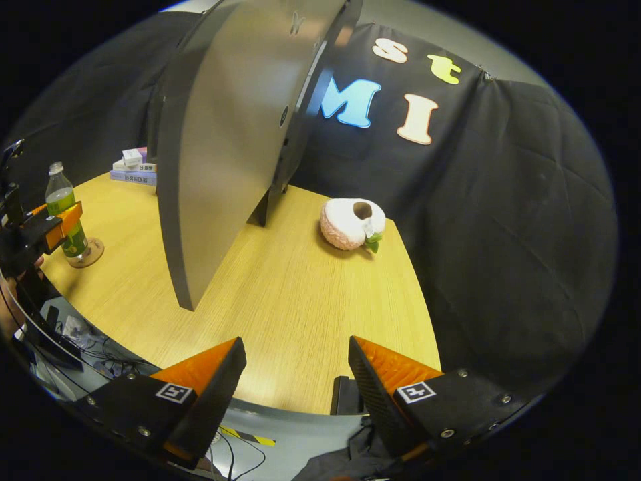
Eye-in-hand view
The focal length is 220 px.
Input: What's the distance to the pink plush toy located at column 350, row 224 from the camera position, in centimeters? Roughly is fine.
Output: 46 cm
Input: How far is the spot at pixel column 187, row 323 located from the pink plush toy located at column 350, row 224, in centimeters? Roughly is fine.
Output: 37 cm
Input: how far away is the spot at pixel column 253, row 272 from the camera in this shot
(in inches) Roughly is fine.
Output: 14 in
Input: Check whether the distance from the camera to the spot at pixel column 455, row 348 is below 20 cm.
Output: nope
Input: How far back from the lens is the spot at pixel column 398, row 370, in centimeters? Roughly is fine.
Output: 9 cm
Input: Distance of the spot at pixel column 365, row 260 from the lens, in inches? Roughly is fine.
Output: 19 in
